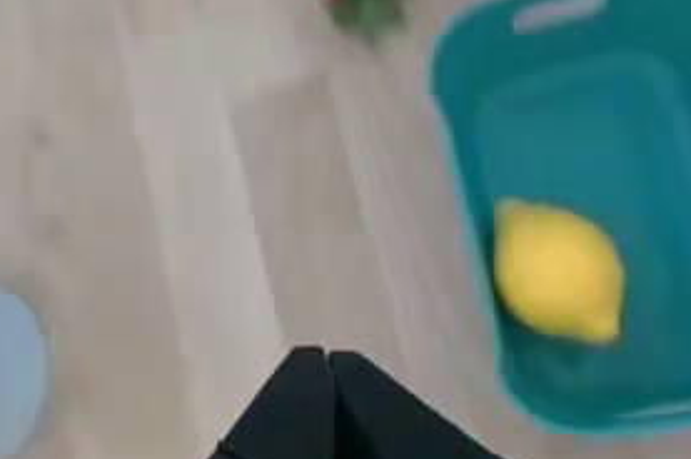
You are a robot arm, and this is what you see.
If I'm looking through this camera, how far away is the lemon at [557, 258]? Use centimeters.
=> about 28 centimeters
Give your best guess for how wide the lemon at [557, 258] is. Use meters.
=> about 0.04 meters
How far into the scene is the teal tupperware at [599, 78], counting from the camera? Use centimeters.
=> about 32 centimeters
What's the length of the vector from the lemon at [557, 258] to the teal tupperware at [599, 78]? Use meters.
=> about 0.09 meters
